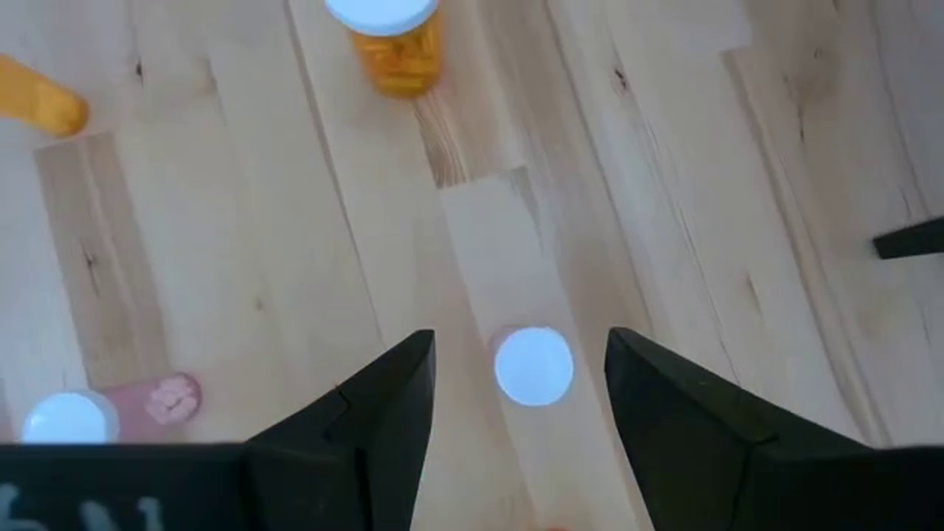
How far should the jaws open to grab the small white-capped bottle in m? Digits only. 0.027
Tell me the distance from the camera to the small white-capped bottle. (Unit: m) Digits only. 0.159
